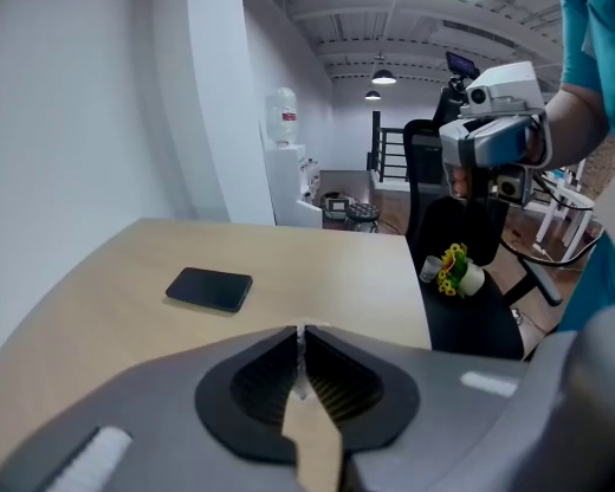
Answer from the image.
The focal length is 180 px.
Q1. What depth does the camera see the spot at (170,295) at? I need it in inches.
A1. 10.3 inches.

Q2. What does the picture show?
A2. A gripper's view of a light wooden table with a dark phone on it, next to a black office chair holding a few items, while a person holds another device at the right.

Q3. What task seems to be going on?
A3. Someone seems to be using hand-held grippers to move items between the table and the chair.

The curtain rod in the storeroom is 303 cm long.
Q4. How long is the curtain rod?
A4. The curtain rod is 303 cm long.

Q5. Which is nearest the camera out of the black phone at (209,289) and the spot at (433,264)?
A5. The black phone at (209,289).

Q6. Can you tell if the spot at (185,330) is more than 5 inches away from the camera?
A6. Yes.

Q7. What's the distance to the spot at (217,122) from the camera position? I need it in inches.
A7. 26.7 inches.

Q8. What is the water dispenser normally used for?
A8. Providing drinking water

